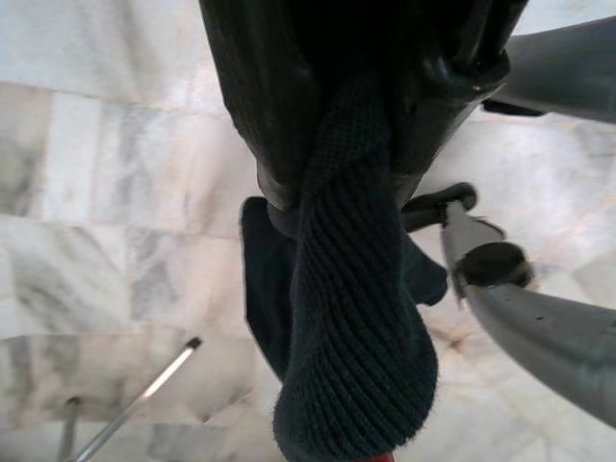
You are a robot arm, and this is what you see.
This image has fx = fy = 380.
[request] Tell me the distance from the camera to the point at (411, 395). Give it in metres. Just the number.
[reply] 0.057
[request] How much distance lies between the point at (65, 297) and the point at (462, 411), point to point? Give it in metres. Just the number.
[reply] 1.048
[request] Check whether the point at (70, 409) lies at a greater depth than the point at (53, 64).
[reply] Yes
[request] What's the distance to the point at (485, 448) from the camera position? Give it in metres. Just the number.
[reply] 1.017
[request] depth of the point at (58, 354)
Give it in metres. Just the number.
[reply] 1.001
[request] What depth does the camera see the point at (462, 411) at? Give it in metres. Just the number.
[reply] 0.982
[request] camera to the point at (65, 297) distance pls
Give it in metres. Just the number.
[reply] 0.946
